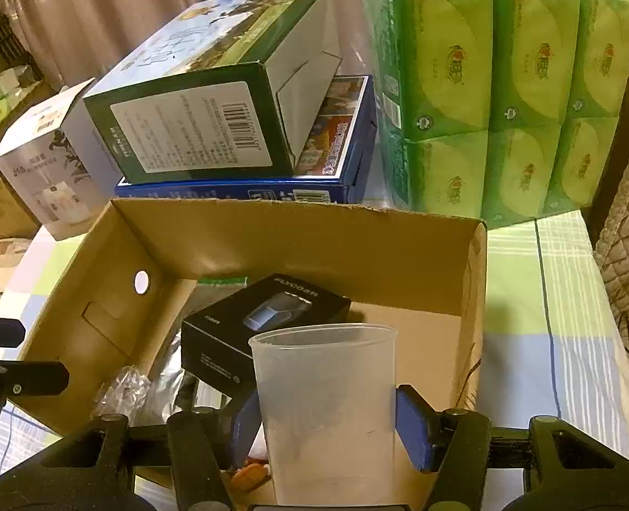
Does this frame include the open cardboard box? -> yep
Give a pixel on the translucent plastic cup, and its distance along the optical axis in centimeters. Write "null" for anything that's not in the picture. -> <326, 403>, 12 cm
